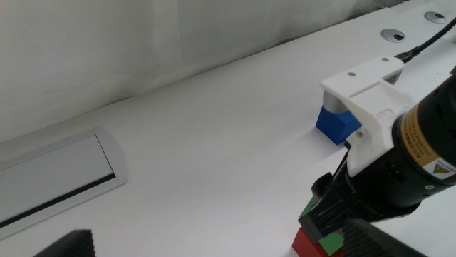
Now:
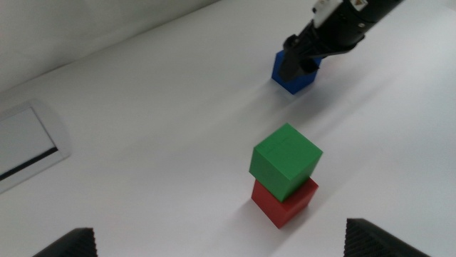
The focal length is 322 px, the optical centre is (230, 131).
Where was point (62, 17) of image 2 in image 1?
[132, 58]
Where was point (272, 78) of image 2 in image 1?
[316, 126]
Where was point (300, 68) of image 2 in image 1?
moved
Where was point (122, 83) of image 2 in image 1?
[176, 119]
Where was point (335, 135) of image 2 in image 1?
hidden
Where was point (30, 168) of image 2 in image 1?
[90, 191]
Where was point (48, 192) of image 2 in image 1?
[104, 215]
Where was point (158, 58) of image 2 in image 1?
[210, 98]
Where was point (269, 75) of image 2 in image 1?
[314, 123]
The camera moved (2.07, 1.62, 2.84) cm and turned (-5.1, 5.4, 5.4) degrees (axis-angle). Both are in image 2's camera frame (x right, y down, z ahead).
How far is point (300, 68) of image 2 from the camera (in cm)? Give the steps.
Same point in image 1: it moved, so can't triangulate
Depth by eye ≈ 39.5 cm
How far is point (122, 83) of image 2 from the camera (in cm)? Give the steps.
Same point in image 1: (176, 119)
Lens distortion: small
Without the rotation = (176, 119) rotated by (5.1, -5.4, -5.4) degrees = (141, 96)
Parallax in x = 141 − 122 = 19 px
Pixels from centre = 141 − 230 = -89 px
Depth = (focal length × move right − pixels from centre × move ahead) ÷ parallax = (322 × 2.07 − (-89) × 2.84) ÷ 19 = (666.54 − (-252.76)) ÷ 19 = 919.3 ÷ 19 = 48.4 cm
